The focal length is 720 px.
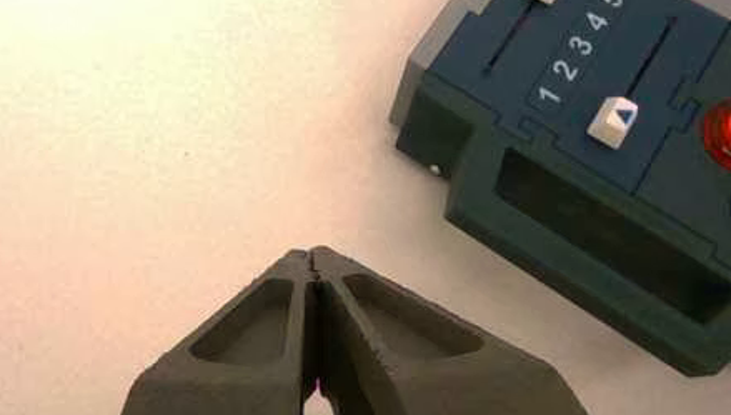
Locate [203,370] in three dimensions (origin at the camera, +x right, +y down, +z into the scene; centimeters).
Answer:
(-1.9, 1.9, 8.6)

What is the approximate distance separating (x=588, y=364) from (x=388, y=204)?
0.126m

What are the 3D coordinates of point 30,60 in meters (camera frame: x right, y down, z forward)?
(-0.198, -0.087, 0.401)

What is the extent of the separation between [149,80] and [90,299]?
5.07 inches

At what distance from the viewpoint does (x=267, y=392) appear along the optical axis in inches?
3.22

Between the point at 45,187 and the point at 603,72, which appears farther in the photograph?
the point at 45,187

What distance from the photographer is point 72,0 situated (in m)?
0.413

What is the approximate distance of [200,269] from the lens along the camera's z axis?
37.8 centimetres

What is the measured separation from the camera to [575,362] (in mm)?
384

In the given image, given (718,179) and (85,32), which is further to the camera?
(85,32)

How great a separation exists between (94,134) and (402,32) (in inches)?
7.43

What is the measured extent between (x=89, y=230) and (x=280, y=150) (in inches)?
4.47

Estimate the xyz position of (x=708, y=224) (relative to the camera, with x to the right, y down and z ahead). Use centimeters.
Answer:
(13.8, 0.6, 31.6)

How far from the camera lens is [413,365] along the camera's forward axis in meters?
0.089

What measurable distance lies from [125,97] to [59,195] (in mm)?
68

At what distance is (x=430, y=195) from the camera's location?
40.0 centimetres

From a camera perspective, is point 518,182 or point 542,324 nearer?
point 518,182

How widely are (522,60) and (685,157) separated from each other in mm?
78

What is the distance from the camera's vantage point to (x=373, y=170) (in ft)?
1.316

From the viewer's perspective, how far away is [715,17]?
13.56 inches

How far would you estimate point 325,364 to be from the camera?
0.128 meters
